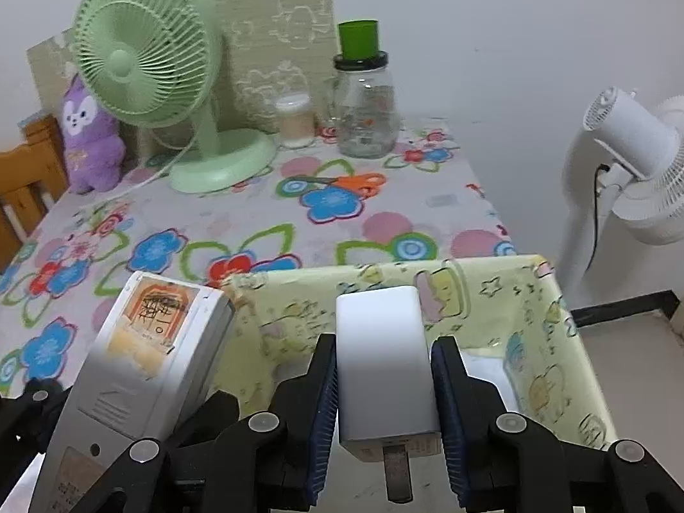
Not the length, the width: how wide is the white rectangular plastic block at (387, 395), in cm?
2.4 centimeters.
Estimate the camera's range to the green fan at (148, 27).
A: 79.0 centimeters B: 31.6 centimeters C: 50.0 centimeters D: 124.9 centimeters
B
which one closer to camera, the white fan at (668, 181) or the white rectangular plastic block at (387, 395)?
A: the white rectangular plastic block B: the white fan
A
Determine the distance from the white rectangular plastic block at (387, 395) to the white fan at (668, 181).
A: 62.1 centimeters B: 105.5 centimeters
A
